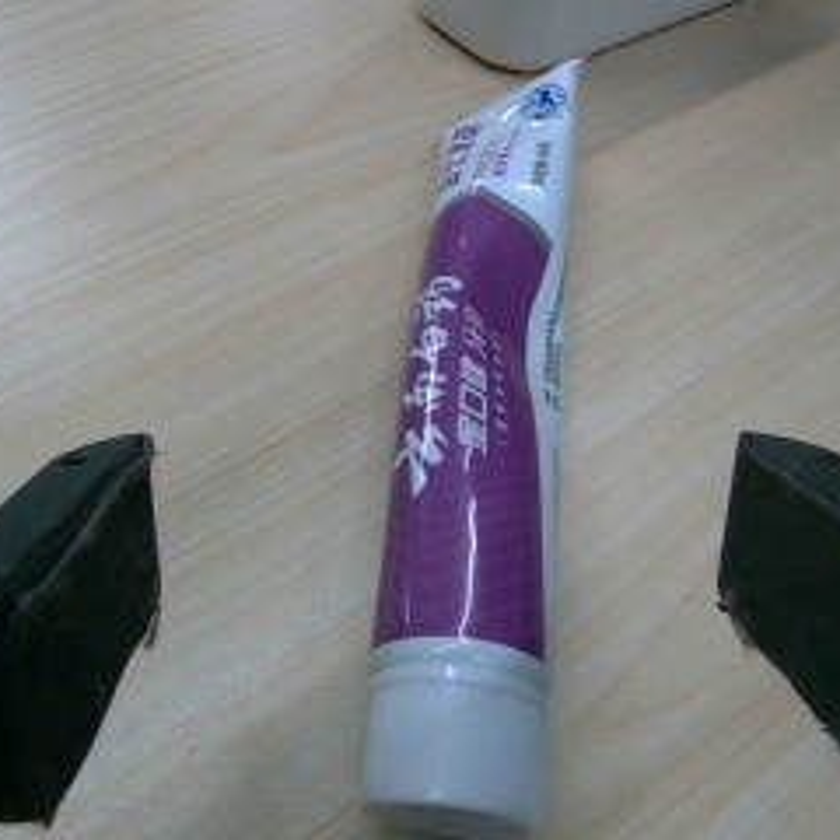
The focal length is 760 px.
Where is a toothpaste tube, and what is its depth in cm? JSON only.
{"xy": [456, 736], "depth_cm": 10.9}
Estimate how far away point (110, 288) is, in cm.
19.2
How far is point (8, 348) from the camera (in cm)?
18.0
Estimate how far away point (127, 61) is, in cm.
25.5
